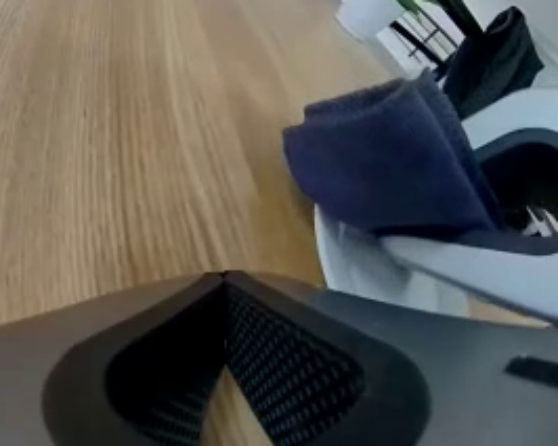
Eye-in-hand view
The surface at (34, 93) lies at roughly 9.4 centimeters from the camera.
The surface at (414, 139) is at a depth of 11.9 centimeters.
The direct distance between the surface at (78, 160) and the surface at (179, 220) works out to 4.5 centimeters.
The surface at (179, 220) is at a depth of 12.1 centimeters.
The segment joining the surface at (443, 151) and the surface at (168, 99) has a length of 12.6 centimeters.
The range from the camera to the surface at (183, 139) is 13.8 centimeters.
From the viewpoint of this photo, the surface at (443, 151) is 11.8 centimeters away.
